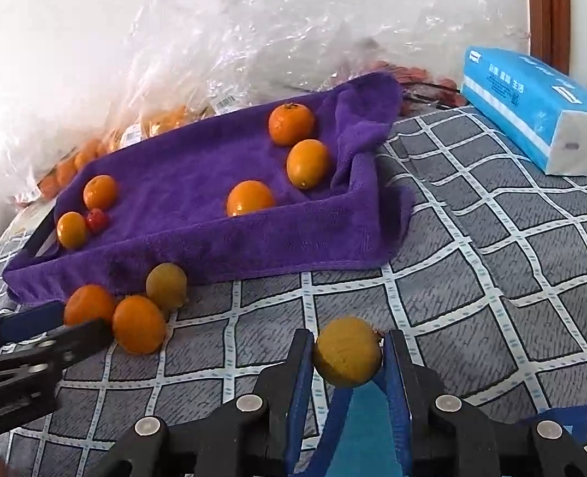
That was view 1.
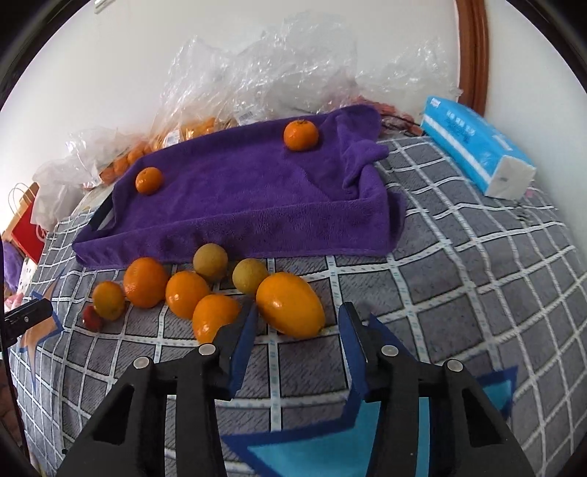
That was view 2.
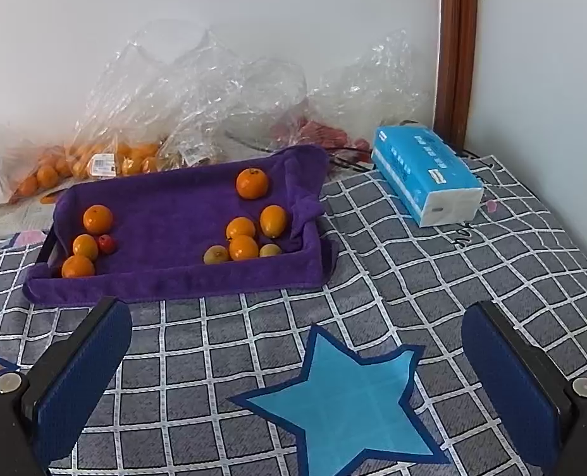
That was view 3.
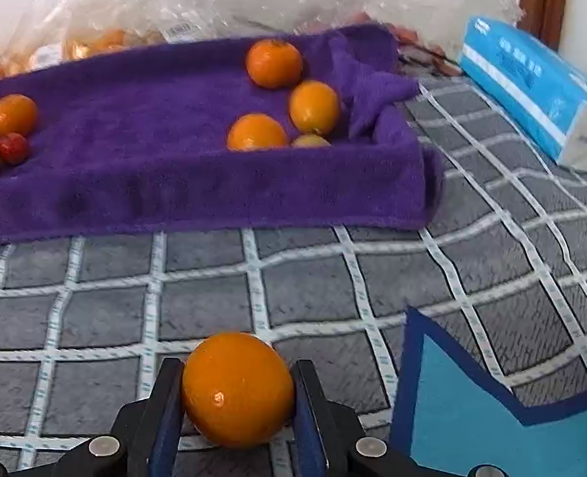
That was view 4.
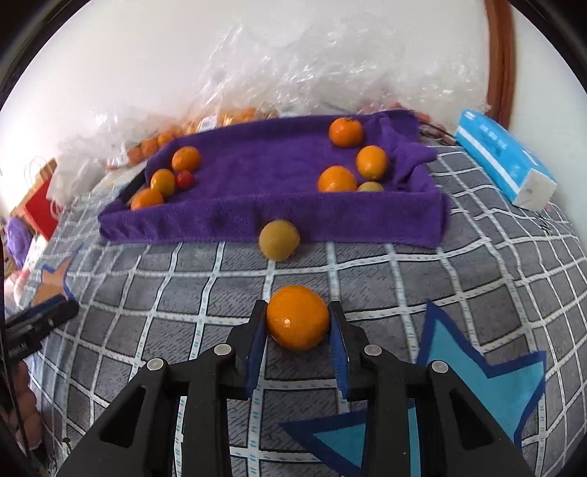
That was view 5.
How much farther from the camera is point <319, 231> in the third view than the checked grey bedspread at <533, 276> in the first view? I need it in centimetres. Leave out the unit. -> 32.5
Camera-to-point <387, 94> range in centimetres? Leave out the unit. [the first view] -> 30.9
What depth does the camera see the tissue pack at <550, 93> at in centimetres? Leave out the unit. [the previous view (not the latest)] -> 23.0
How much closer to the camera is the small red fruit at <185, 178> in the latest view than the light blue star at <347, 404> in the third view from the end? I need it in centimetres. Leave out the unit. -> 6.6
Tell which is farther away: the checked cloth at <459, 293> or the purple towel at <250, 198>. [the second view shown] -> purple towel
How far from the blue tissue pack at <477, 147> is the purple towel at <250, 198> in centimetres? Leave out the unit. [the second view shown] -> 24.4
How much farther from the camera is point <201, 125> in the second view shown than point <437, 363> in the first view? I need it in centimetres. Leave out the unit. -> 21.5
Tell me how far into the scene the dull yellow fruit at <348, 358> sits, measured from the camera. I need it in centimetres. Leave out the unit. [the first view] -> 10.5
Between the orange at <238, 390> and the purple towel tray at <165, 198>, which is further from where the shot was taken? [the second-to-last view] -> purple towel tray
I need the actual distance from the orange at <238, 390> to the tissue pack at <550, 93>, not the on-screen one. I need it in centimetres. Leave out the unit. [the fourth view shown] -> 27.9
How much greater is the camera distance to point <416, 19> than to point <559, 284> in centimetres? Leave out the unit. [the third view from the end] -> 25.4
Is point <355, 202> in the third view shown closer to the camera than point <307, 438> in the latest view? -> no
